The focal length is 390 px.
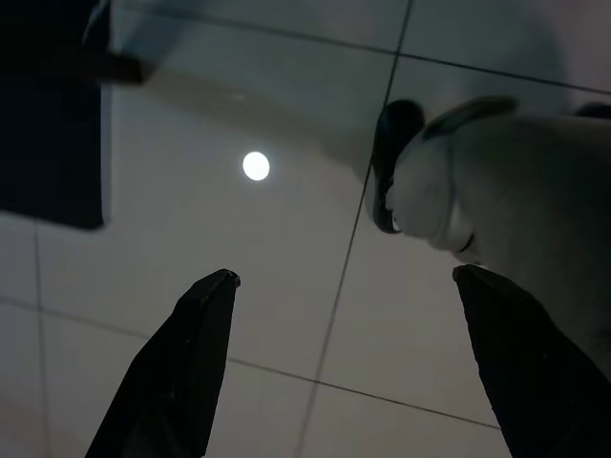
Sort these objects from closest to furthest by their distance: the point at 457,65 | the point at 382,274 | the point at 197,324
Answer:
the point at 197,324 < the point at 457,65 < the point at 382,274

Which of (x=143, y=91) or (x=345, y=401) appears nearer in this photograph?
(x=143, y=91)

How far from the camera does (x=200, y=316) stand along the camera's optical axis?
0.081 m

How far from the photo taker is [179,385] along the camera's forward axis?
68mm

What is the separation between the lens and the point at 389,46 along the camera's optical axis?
52.6cm

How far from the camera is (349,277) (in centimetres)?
65.0

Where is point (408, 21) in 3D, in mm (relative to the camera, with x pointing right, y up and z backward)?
(130, 274, -515)

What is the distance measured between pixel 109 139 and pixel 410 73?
47.0 cm

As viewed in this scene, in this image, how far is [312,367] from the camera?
2.350 feet

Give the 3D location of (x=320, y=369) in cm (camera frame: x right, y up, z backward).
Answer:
(1.8, -26.5, -71.6)

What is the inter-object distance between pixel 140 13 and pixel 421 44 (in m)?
0.394

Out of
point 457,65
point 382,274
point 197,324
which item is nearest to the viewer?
point 197,324

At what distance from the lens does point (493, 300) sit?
0.090 m

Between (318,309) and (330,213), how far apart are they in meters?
0.177

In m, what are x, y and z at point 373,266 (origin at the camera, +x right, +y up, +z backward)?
(0.104, -0.066, -0.640)

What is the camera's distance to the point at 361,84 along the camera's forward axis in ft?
1.792

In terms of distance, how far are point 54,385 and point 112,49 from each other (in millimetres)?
703

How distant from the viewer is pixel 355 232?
0.623 metres

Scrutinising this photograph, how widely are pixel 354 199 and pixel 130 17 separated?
1.369 feet

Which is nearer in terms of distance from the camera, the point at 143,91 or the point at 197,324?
the point at 197,324

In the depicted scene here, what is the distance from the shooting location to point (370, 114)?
55.6 centimetres

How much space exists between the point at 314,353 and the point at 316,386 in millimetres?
75

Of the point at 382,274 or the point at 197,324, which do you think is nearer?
the point at 197,324
